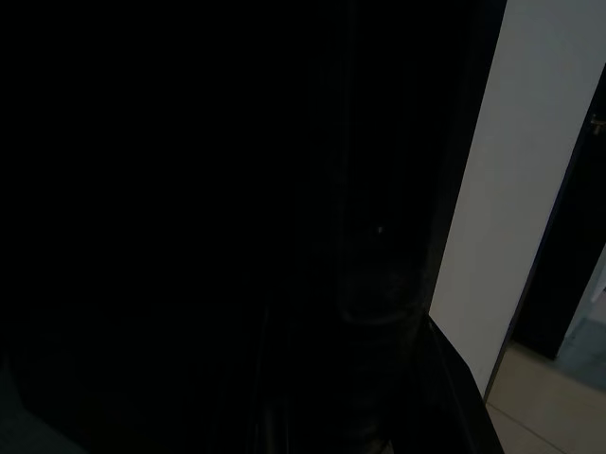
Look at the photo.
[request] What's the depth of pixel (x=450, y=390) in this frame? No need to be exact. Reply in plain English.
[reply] The camera is 67 millimeters from pixel (x=450, y=390).
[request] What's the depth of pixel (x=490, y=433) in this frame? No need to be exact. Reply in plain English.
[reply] The camera is 64 millimeters from pixel (x=490, y=433).
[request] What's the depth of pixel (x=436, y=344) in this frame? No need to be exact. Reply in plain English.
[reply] The camera is 70 millimeters from pixel (x=436, y=344).
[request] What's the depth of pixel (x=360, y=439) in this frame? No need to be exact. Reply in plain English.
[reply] The camera is 76 millimeters from pixel (x=360, y=439).
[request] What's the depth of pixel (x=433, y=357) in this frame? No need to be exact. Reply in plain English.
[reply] The camera is 70 millimeters from pixel (x=433, y=357).
